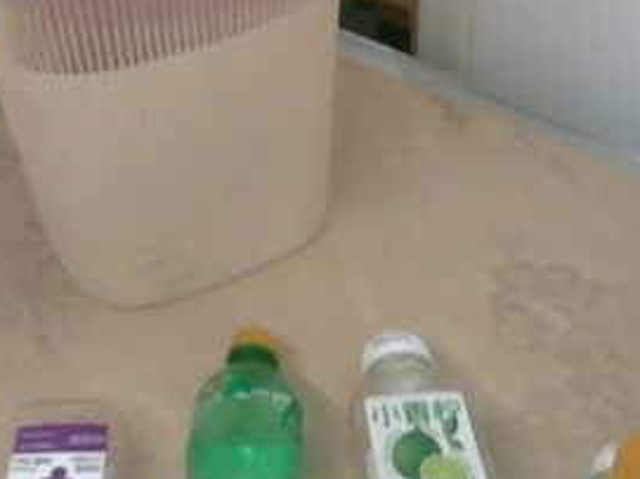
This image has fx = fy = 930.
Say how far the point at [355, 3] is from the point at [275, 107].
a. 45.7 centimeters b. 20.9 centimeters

a

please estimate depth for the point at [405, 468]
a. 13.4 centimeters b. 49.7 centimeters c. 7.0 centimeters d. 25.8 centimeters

b

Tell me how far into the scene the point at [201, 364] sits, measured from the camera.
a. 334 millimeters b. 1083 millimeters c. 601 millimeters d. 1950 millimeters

c

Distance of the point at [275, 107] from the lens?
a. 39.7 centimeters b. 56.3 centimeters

b

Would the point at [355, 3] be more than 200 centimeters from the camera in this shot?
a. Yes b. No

b

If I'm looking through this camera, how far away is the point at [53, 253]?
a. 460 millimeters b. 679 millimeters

b

